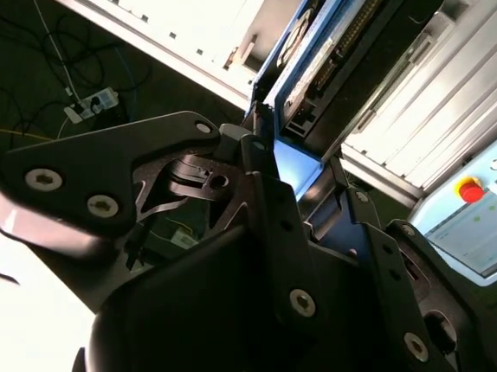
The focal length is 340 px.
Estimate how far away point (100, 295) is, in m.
0.06
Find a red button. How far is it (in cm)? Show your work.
Location: (472, 192)
Opposite edges: (463, 184), (478, 200)
Apparent size = sqrt((478 - 463)**2 + (200 - 184)**2) = 22 px
Actual size ~ 3.0 cm
Depth = focal length * actual size / apparent size = 340 * 3.0 / 22 = 46.4 cm
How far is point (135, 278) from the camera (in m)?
0.07
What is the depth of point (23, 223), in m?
0.06
